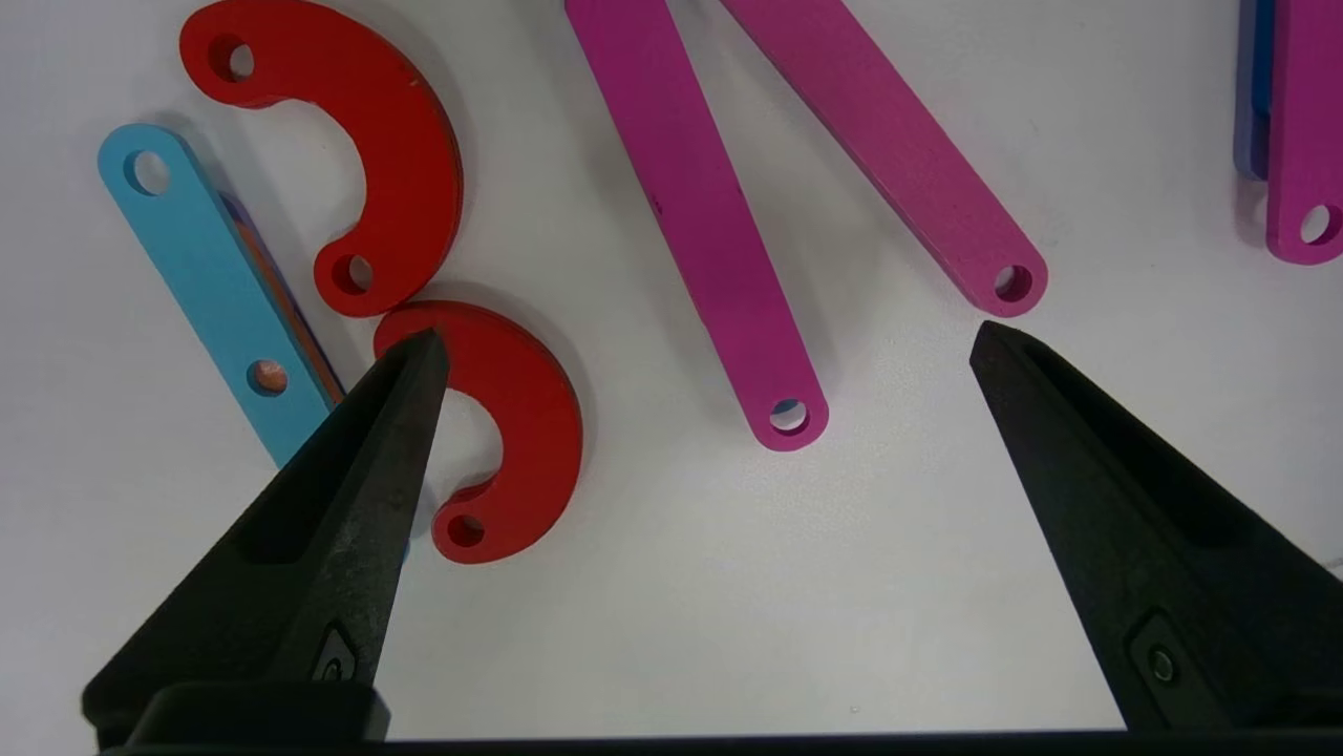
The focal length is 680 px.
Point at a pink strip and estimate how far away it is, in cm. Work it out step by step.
Location: (813, 40)
Opposite edges: (860, 168), (928, 112)
Size in the image = √((928 − 860)² + (168 − 112)²) = 88 px
Physical size ≈ 1.9 cm
Distance from the camera = focal length × physical size ÷ size in the image = 680 × 1.9 ÷ 88 = 14.7 cm
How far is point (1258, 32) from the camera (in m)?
0.15
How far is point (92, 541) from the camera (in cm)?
18.8
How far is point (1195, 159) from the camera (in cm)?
16.1
